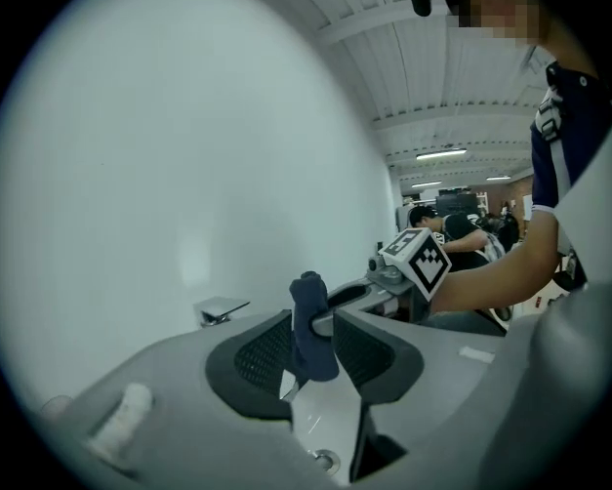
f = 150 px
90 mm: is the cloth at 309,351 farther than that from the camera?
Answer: yes
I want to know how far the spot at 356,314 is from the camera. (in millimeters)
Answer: 97
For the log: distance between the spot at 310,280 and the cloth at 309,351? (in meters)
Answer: 0.094
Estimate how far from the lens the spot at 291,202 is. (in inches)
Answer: 15.2
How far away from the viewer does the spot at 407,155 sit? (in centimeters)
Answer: 291.0
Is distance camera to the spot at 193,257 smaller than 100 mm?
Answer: no
